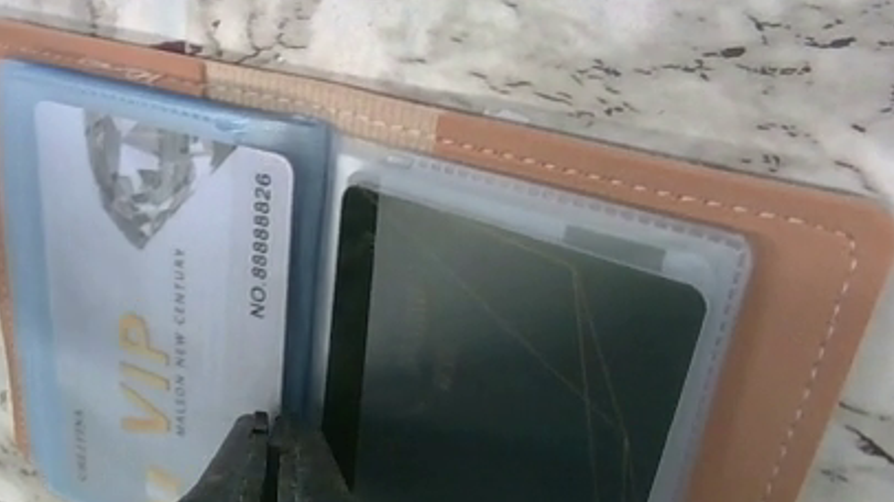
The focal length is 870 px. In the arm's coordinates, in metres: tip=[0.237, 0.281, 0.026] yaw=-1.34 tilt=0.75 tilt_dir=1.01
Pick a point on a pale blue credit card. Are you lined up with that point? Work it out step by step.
Pale blue credit card: pixel (159, 320)
Going straight down, the gripper lands at: (328, 408)
Offset right in the picture: about -0.026 m
Offset up in the picture: about 0.016 m
Picture right, in the arm's axes = (cos(yaw), sin(yaw)) = (cos(-1.34), sin(-1.34)) = (0.229, -0.973)
Picture up, in the arm's axes = (-sin(yaw), cos(yaw)) = (0.973, 0.229)
Move = offset right * picture right + offset up * picture up = -0.026 * (0.229, -0.973) + 0.016 * (0.973, 0.229) = (0.010, 0.029) m
Goal = tip + move = (0.237, 0.281) + (0.010, 0.029) = (0.247, 0.310) m
Distance to move = sqrt(0.010^2 + 0.029^2) = 0.031 m
Lined up (within 0.02 m)? 0.031 >= 0.02, so no
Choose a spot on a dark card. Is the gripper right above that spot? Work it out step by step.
Dark card: pixel (509, 384)
Going straight down, the gripper lands at: (328, 408)
Offset right in the picture: about 0.038 m
Offset up in the picture: about 0.019 m
Picture right, in the arm's axes = (cos(yaw), sin(yaw)) = (cos(-1.34), sin(-1.34)) = (0.229, -0.973)
Picture up, in the arm's axes = (-sin(yaw), cos(yaw)) = (0.973, 0.229)
Move = offset right * picture right + offset up * picture up = 0.038 * (0.229, -0.973) + 0.019 * (0.973, 0.229) = (0.027, -0.033) m
Goal = tip + move = (0.237, 0.281) + (0.027, -0.033) = (0.264, 0.248) m
Distance to move = sqrt(0.027^2 + (-0.033)^2) = 0.043 m
Lined up (within 0.02 m)? 0.043 >= 0.02, so no
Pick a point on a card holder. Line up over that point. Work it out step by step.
Card holder: pixel (809, 340)
Going straight down, the gripper lands at: (328, 408)
Offset right in the picture: about 0.075 m
Offset up in the picture: about 0.031 m
Picture right, in the arm's axes = (cos(yaw), sin(yaw)) = (cos(-1.34), sin(-1.34)) = (0.229, -0.973)
Picture up, in the arm's axes = (-sin(yaw), cos(yaw)) = (0.973, 0.229)
Move = offset right * picture right + offset up * picture up = 0.075 * (0.229, -0.973) + 0.031 * (0.973, 0.229) = (0.047, -0.066) m
Goal = tip + move = (0.237, 0.281) + (0.047, -0.066) = (0.284, 0.215) m
Distance to move = sqrt(0.047^2 + (-0.066)^2) = 0.081 m
Lined up already (within 0.02 m)? 0.081 >= 0.02, so no
